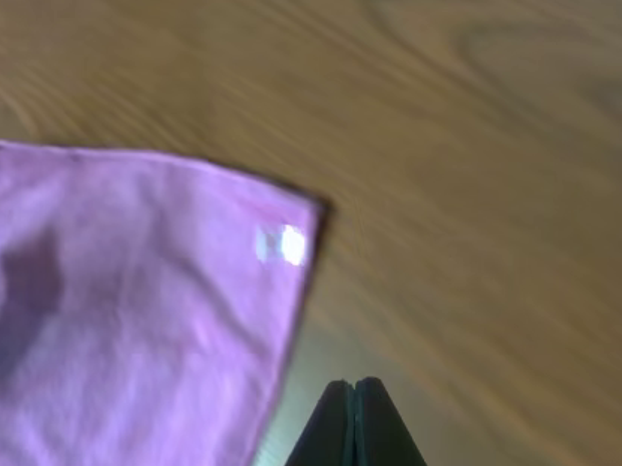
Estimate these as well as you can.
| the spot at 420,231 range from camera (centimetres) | 34 |
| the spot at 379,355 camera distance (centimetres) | 33 |
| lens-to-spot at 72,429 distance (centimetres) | 37 |
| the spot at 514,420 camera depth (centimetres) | 29 |
